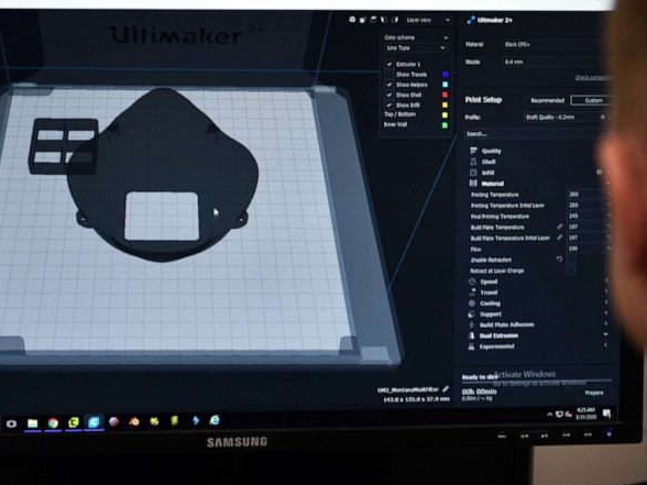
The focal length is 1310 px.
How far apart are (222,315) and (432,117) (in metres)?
0.26

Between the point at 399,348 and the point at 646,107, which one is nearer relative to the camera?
the point at 646,107

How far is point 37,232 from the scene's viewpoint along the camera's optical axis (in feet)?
3.82

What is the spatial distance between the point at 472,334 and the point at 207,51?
35 centimetres

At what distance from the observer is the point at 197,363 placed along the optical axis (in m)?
1.18

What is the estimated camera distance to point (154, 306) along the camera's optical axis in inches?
46.2

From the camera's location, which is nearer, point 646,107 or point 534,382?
point 646,107

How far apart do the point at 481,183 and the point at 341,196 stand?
0.13m

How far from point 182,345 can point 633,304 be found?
660 mm

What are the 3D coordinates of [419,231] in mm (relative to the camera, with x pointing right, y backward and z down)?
(87, -1188, -10)

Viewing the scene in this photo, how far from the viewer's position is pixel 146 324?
1175mm

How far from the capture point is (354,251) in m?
1.19

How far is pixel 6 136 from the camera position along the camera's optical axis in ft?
3.80

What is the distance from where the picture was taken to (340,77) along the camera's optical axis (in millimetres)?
1172

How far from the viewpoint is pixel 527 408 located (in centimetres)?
122

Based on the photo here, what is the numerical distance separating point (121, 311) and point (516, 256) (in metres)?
0.36

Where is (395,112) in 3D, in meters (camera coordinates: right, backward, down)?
(0.07, -1.18, -0.12)

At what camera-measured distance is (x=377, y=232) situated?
1186 millimetres

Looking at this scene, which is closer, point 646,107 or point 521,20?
point 646,107

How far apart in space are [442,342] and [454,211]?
4.8 inches

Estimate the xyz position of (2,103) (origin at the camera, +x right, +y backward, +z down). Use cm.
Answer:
(-28, -115, -12)
